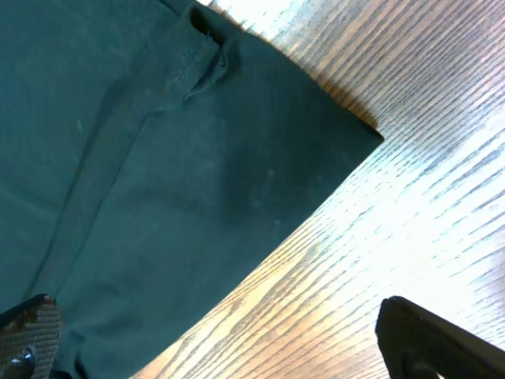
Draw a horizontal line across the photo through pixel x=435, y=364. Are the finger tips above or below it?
above
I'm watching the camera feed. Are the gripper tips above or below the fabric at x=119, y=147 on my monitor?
below
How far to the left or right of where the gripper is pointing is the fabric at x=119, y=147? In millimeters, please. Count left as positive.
+68
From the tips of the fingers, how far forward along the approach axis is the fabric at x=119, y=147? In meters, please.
0.151
